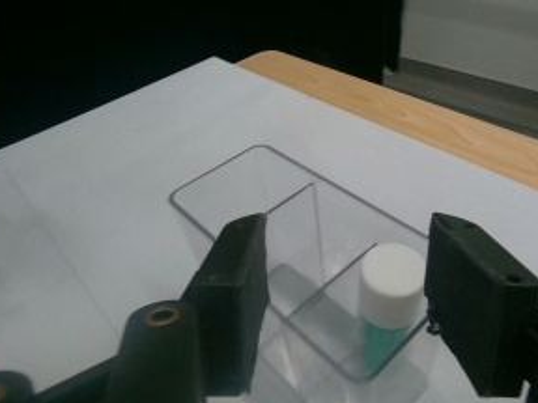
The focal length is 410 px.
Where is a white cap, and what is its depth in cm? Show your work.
Location: (393, 264)
Opposite edges: (388, 327), (394, 244)
Size in the image = √((394 - 388)² + (327 - 244)²) = 83 px
Real size ≈ 3.3 cm
Distance = focal length · real size / size in the image = 410 · 3.3 / 83 = 16.3 cm
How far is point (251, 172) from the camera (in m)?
0.224
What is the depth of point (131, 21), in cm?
83.0
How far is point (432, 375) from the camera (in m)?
0.224
